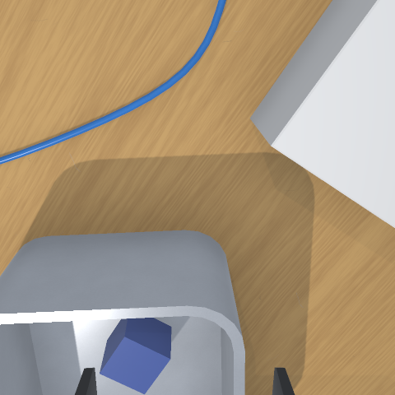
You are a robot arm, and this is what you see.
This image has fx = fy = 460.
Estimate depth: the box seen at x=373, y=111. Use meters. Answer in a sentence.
Measured from the camera, the box seen at x=373, y=111 is 0.203m away.

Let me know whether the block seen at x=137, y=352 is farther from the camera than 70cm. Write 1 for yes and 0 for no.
0

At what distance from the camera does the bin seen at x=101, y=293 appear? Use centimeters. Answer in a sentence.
The distance from the camera to the bin seen at x=101, y=293 is 22.6cm.

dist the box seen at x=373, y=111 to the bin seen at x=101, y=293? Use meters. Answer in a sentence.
The estimated distance from the bin seen at x=101, y=293 to the box seen at x=373, y=111 is 0.153m.

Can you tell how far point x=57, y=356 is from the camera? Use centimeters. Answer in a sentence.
Point x=57, y=356 lies at roughly 32.0cm from the camera.

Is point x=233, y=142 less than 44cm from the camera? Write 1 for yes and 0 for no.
1

